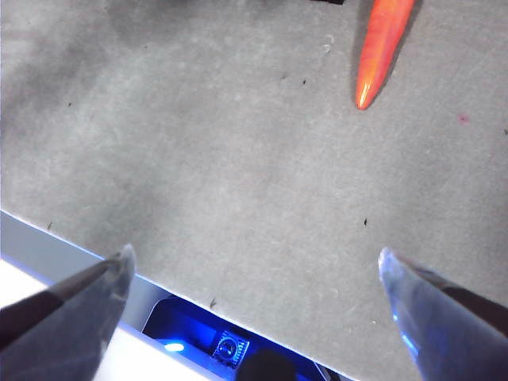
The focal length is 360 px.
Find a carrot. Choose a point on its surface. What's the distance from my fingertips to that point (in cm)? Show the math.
Where the fingertips would meet: pixel (260, 258), depth ≈ 13.4 cm
Carrot: pixel (389, 13), depth ≈ 34.7 cm
Ahead = object depth - fingertip depth = 34.7 - 13.4 = 21.3 cm
Right of the fingertips ≈ 12.4 cm
Down from the fingertips ≈ -19.5 cm
Distance = √(ahead² + right² + down²) = √(21.3² + 12.4² + (-19.5)²) = 31.4 cm
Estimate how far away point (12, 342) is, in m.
0.07
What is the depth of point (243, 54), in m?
0.41
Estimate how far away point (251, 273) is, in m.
0.34
